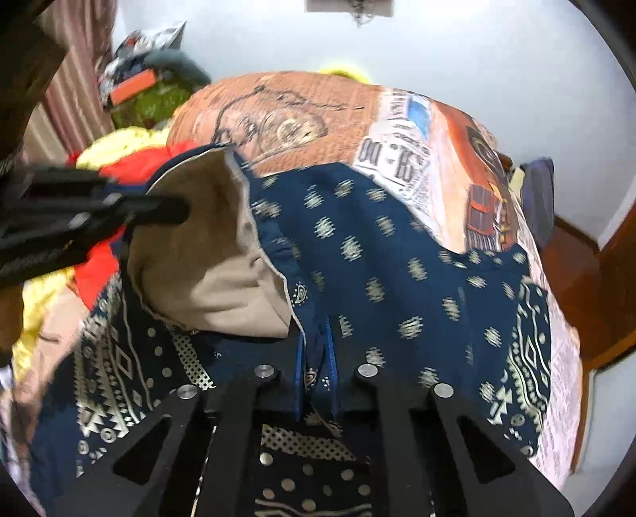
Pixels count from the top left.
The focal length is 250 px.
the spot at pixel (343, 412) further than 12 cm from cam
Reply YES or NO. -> NO.
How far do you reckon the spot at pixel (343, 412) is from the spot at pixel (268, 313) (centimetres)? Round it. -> 9 cm.
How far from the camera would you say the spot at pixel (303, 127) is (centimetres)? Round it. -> 42 cm.
